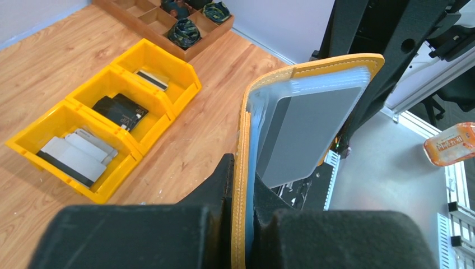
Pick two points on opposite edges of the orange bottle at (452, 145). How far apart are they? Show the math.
True size ≈ 10.7 cm
Edges: (447, 128), (458, 161)
Apparent size = √((458 − 447)² + (161 − 128)²) = 35 px
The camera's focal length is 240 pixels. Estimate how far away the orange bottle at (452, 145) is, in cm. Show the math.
Distance = focal length × true size ÷ apparent size = 240 × 10.7 ÷ 35 = 73.4 cm
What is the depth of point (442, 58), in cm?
45.1
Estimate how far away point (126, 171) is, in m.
0.475
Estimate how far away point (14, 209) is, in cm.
42.0
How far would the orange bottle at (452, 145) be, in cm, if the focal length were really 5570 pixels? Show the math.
Distance = focal length × true size ÷ apparent size = 5570 × 10.7 ÷ 35 = 1702.8 cm
